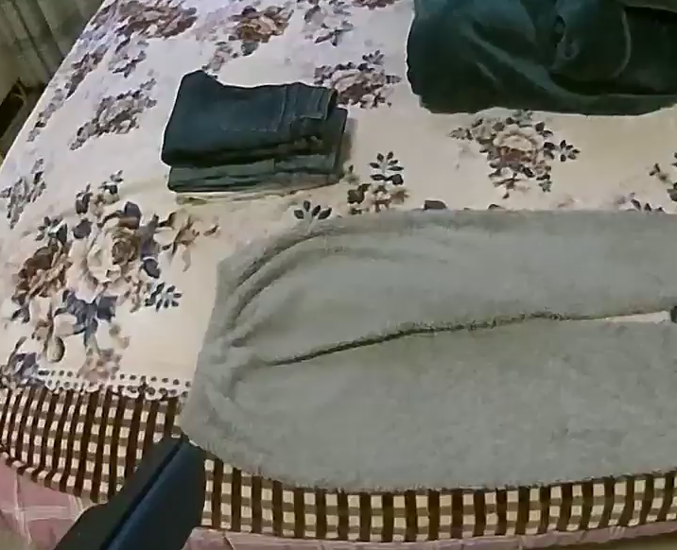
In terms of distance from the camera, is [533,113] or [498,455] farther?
[533,113]

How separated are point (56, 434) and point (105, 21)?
50.65 inches

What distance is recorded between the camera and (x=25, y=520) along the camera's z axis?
77.5 cm

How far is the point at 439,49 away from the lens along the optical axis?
38.83 inches

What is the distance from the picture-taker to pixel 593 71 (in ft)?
3.00

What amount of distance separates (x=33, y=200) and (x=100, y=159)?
17.7cm

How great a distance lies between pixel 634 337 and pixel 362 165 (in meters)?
0.54

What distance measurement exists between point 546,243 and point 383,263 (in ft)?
0.82

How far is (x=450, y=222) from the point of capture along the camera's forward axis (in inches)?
35.34

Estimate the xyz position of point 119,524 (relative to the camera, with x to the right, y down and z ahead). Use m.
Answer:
(-0.042, 0.045, 0.094)

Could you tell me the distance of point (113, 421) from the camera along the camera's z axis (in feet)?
2.60

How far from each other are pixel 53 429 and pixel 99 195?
47.9cm

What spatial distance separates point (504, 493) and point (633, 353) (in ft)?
0.85

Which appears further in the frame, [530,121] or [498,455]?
[530,121]

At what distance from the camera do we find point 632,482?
24.06 inches

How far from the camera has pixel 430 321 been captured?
0.79 m

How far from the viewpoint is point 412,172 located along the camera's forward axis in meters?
0.97

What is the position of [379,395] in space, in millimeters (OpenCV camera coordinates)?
(51, 156, 742)

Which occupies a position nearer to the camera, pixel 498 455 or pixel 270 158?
pixel 498 455

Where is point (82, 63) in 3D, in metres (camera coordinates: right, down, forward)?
(-0.731, -0.569, 1.426)

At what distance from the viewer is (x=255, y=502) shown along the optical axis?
2.311 feet
